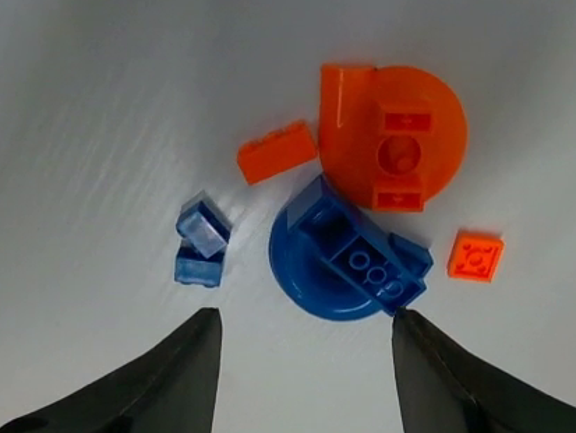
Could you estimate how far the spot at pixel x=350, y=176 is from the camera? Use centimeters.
~17.3 cm

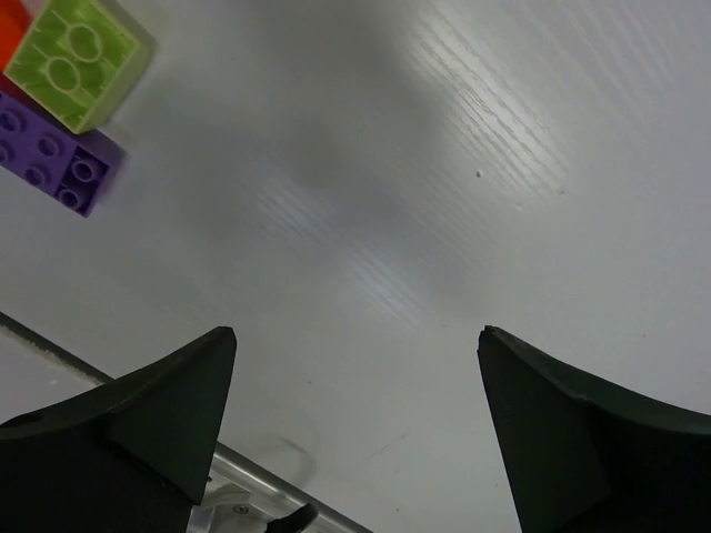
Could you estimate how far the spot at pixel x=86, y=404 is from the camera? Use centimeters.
~8.2 cm

